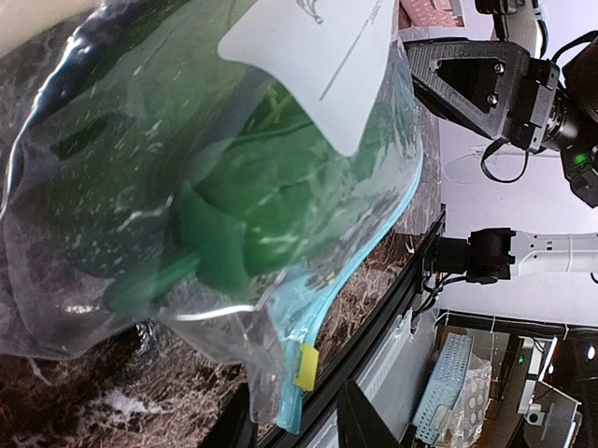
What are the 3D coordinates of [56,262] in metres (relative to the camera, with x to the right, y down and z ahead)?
(-0.062, 0.010, 0.069)

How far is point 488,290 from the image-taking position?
68.2 cm

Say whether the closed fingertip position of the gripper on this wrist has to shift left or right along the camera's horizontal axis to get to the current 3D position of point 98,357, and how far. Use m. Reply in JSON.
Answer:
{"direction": "left", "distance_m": 0.064}

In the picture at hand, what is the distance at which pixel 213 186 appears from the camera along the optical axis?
0.065m

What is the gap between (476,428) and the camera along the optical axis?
0.598 m

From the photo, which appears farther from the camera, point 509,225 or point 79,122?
point 509,225

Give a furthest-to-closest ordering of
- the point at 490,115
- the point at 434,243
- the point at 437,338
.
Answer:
the point at 437,338
the point at 434,243
the point at 490,115

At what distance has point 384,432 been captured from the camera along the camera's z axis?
0.062m

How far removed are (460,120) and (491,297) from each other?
0.674 m

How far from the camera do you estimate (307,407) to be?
0.205 metres

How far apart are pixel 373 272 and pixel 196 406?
206 mm

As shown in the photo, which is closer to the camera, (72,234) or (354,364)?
(72,234)

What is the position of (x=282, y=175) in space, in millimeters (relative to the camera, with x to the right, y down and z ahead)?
(-2, -10, 66)

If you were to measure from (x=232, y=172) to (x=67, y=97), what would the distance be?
0.171 ft

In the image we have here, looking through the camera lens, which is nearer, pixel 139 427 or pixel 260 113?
pixel 260 113

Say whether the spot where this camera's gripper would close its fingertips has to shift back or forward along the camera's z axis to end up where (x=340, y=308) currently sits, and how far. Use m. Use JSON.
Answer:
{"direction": "forward", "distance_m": 0.139}

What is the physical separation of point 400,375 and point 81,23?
20.91 inches

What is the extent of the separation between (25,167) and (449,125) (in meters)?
0.738

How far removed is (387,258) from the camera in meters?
0.319

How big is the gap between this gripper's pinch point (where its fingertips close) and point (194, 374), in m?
0.051

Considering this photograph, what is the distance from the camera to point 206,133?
0.215 feet

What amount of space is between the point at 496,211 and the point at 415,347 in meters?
0.377

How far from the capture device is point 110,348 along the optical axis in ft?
0.291

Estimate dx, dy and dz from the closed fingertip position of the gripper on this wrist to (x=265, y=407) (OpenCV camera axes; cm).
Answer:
(-1.0, -0.2, -1.2)

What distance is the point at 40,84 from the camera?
62mm

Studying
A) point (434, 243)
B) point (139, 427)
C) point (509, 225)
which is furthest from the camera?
point (509, 225)

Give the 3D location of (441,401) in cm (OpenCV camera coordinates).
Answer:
(34.6, 40.5, 60.4)
